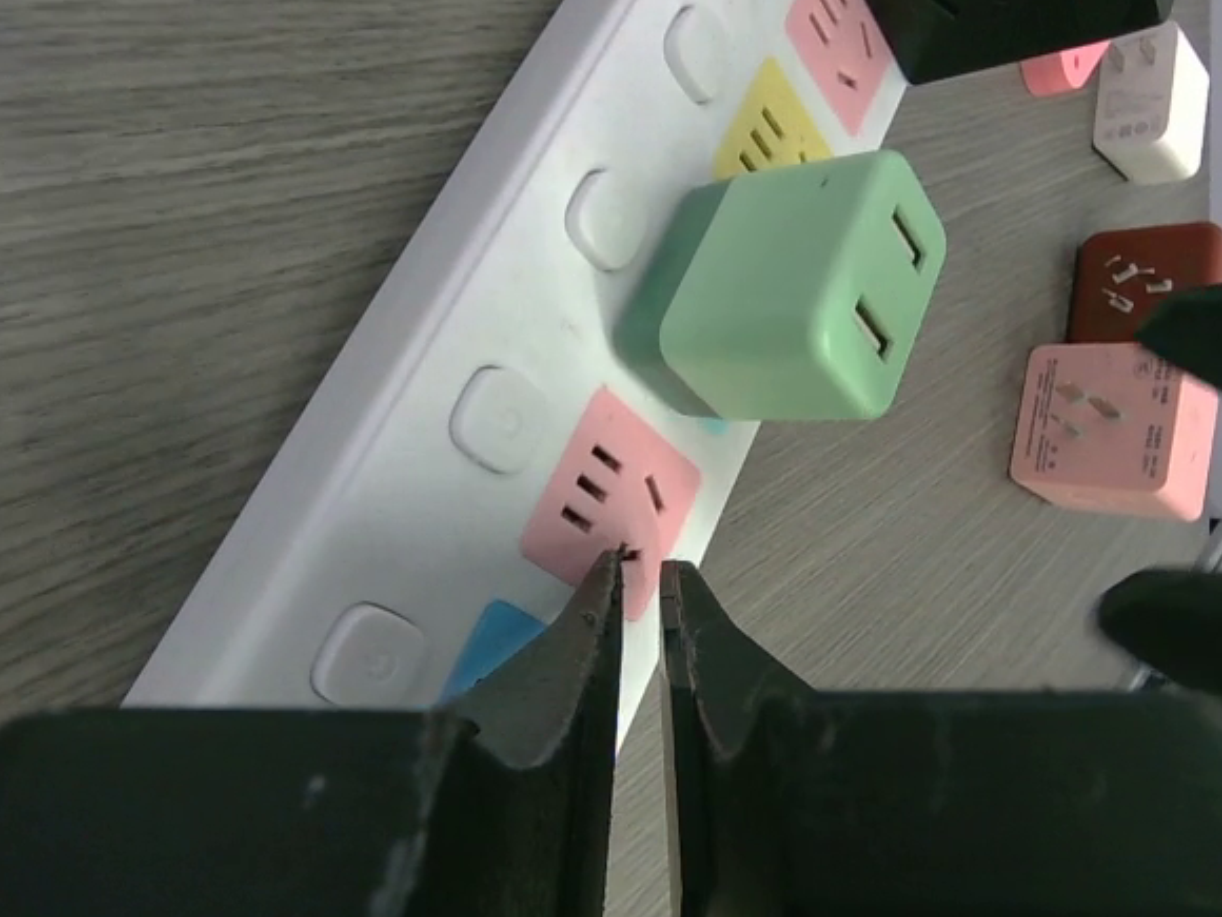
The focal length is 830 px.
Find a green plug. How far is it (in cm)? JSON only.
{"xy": [784, 289], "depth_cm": 12.6}
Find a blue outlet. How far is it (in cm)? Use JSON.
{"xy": [504, 627], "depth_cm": 13.8}
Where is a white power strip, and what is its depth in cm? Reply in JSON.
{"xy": [359, 568], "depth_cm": 12.1}
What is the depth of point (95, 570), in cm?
12.3
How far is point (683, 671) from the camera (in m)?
0.092
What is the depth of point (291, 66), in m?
0.136
